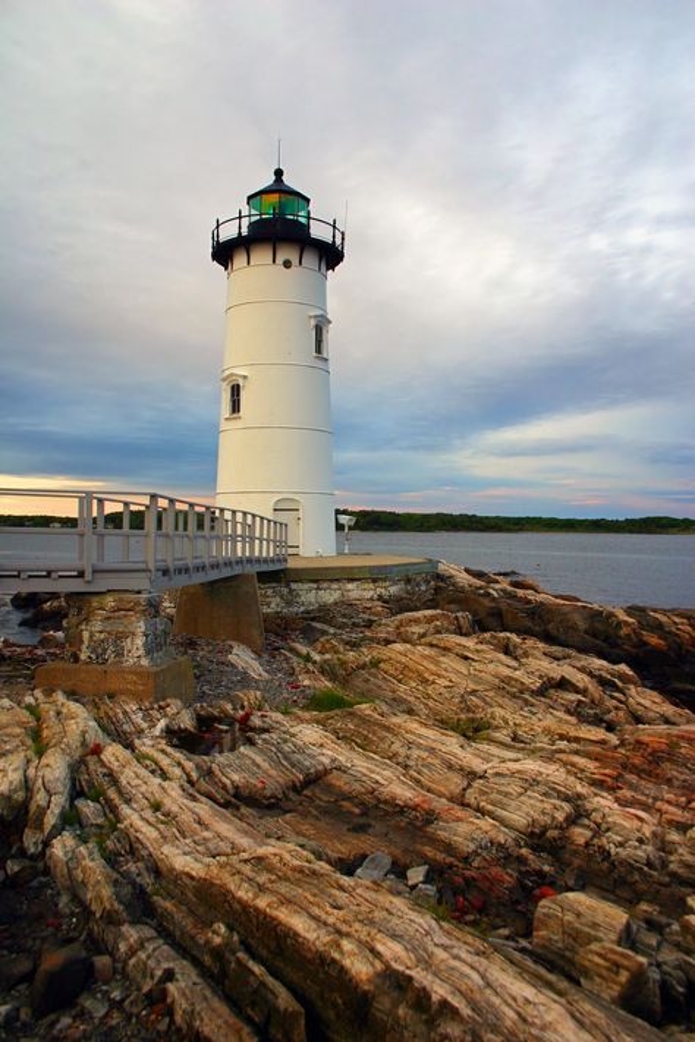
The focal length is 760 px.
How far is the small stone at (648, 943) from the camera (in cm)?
617.6
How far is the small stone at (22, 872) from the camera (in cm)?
681.6
